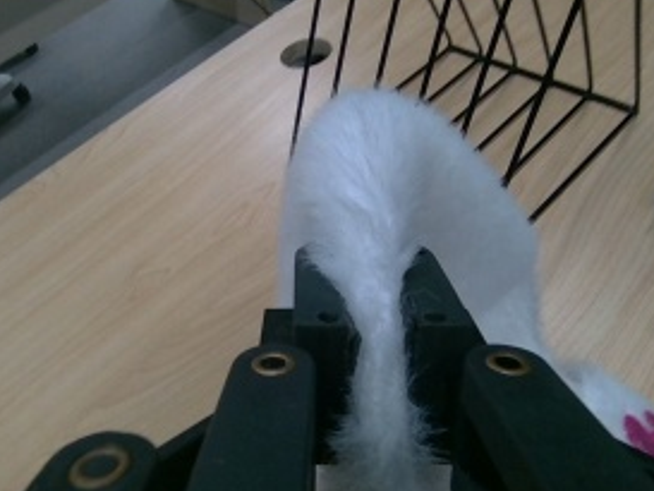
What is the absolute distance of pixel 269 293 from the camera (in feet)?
1.066

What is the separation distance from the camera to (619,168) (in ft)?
1.114

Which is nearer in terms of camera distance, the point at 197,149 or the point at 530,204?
the point at 530,204

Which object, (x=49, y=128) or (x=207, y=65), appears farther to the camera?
(x=49, y=128)

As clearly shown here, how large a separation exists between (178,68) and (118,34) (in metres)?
0.390

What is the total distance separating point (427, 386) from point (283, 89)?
0.411 m

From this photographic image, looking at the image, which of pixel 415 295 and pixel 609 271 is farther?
pixel 609 271

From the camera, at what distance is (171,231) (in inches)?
14.68

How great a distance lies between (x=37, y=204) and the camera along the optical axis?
16.48 inches

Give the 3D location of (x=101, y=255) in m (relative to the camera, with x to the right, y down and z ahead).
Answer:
(-0.164, 0.007, 0.370)

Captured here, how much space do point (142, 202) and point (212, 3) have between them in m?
1.616

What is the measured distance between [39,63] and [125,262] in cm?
180.4

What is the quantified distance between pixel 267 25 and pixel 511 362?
1.722ft

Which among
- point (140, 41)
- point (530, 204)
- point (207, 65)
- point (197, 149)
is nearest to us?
point (530, 204)

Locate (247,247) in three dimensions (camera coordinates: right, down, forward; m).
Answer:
(-0.054, 0.002, 0.351)

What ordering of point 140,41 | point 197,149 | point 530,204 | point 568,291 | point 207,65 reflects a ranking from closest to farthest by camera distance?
point 568,291 < point 530,204 < point 197,149 < point 207,65 < point 140,41

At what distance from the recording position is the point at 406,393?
8.3 cm

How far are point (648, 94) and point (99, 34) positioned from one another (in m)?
1.918

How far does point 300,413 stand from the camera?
0.200 ft

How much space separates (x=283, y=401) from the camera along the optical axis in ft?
0.207

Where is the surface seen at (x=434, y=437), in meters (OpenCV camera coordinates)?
(0.017, 0.031, 0.083)

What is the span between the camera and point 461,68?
0.433m

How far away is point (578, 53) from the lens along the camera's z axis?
0.421 m
